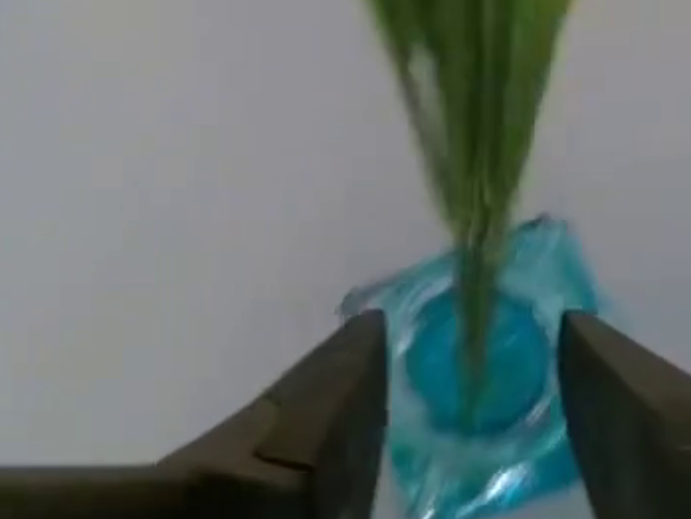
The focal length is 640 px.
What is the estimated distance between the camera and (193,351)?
0.279 metres

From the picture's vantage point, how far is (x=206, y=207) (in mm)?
294

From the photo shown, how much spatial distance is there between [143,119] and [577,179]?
20.4 cm

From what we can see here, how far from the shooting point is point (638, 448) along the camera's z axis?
72 millimetres

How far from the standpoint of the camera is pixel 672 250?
0.769 ft

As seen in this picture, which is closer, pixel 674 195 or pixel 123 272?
pixel 674 195

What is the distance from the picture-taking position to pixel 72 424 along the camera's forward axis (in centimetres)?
28.5

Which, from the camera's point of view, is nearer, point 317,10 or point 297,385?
point 297,385

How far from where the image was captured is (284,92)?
0.299m

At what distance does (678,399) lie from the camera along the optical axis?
7.0 centimetres

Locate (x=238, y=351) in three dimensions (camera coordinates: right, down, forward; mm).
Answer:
(-43, 38, 273)

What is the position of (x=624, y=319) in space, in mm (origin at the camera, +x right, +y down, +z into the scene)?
(106, 23, 234)

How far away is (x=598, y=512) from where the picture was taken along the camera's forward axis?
0.085m

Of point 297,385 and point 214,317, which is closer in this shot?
point 297,385

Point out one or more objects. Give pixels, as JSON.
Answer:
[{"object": "blue vase", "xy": [480, 391]}]

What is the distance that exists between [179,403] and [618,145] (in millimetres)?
210

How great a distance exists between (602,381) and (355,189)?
203 millimetres
